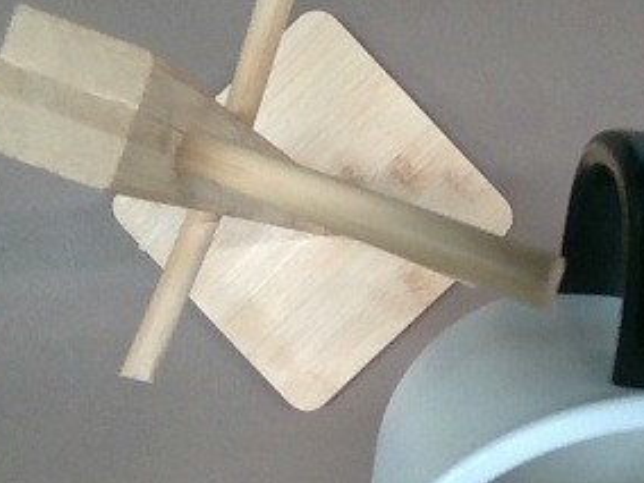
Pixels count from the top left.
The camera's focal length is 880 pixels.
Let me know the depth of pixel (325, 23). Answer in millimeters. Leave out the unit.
480
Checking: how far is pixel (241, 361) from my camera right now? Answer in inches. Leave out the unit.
19.2
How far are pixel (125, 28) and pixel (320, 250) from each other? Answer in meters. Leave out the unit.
0.162
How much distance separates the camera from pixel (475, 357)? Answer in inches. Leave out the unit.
6.1
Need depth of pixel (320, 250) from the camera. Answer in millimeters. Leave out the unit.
476
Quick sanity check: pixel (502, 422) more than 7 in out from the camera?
nope
